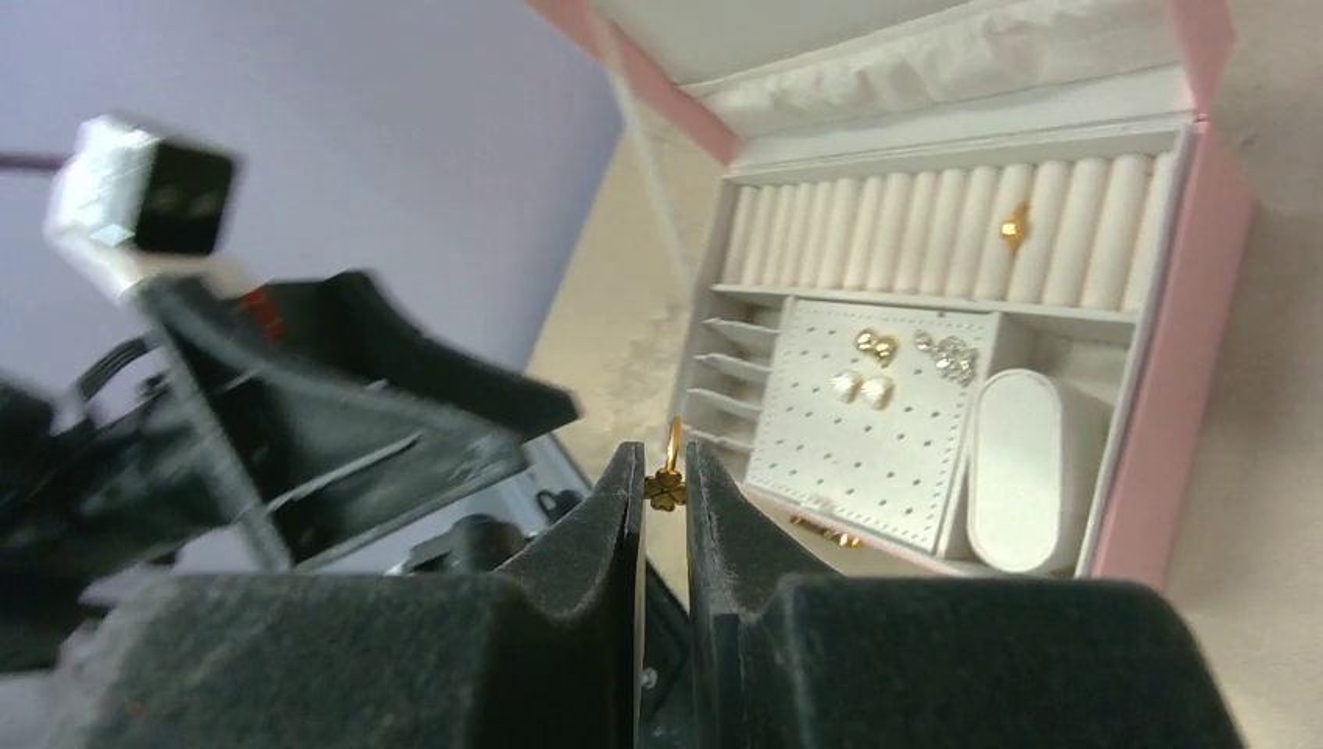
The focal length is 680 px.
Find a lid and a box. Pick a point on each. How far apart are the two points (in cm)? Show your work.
Lid: at (791, 66), depth ≈ 29.9 cm
Box: at (857, 102), depth ≈ 29.5 cm
Offset in the image plane ≈ 3.3 cm
Depth offset = 29.9 - 29.5 = 0.4 cm
Total distance = √(offset in the image plane² + depth offset²) = √(3.3² + 0.4²) = 3.3 cm
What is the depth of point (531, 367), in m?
0.70
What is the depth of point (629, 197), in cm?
61.1
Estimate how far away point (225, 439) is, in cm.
20.3
